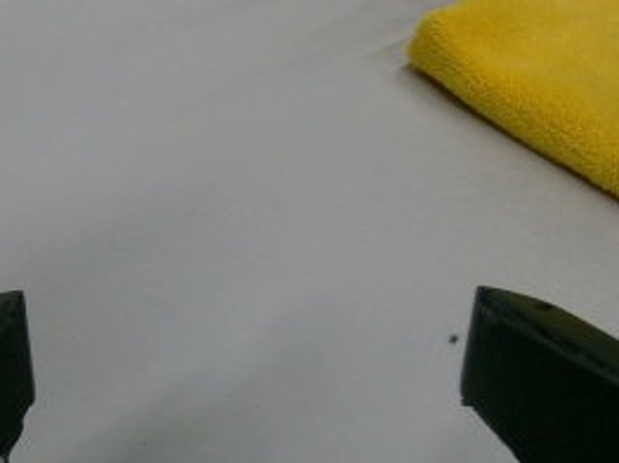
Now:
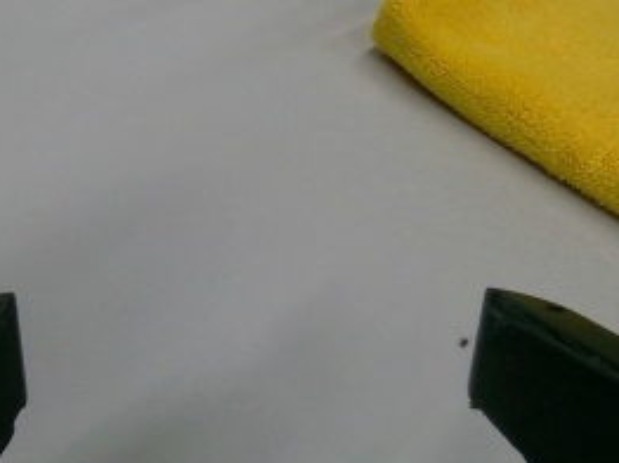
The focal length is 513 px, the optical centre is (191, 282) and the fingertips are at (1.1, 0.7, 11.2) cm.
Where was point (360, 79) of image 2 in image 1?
[395, 93]
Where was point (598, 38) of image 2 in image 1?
out of view
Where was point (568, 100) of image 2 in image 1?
[608, 113]
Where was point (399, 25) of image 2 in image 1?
[438, 43]
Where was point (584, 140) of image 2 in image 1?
out of view
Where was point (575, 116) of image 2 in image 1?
[617, 128]
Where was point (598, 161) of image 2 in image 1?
out of view
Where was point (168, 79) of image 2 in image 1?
[209, 89]
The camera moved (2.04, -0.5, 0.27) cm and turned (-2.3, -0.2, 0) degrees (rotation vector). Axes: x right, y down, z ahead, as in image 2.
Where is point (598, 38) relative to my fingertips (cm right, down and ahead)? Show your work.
Match in image 1: out of view, so can't triangulate
Depth by eye: about 21.7 cm
Right of the camera: about 17.4 cm
Down from the camera: about -10.4 cm
Offset = (right, down, depth) - fingertips = (17.4, -10.4, 21.7) - (1.1, 0.7, 11.2) = (16.3, -11.1, 10.5) cm
Between the fingers? no
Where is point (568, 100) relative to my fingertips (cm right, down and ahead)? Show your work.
Match in image 1: (608, 113)
Lens distortion: small
With the camera's turn undone = (608, 113) rotated by (2.3, 0.2, 0) degrees = (617, 89)
Parallax in x = 617 - 568 = 49 px
Pixels from centre = 617 - 191 = 426 px
Depth = (focal length * move right - pixels from centre * move ahead) / parallax = (513 * 2.04 - 426 * 0.27) / 49 = (1046.52 - 115.02) / 49 = 931.5 / 49 = 19.0 cm
Right of the camera: about 14.1 cm
Down from the camera: about -6.9 cm
Offset = (right, down, depth) - fingertips = (14.1, -6.9, 19.0) - (1.1, 0.7, 11.2) = (13.0, -7.6, 7.8) cm
Between the fingers? no
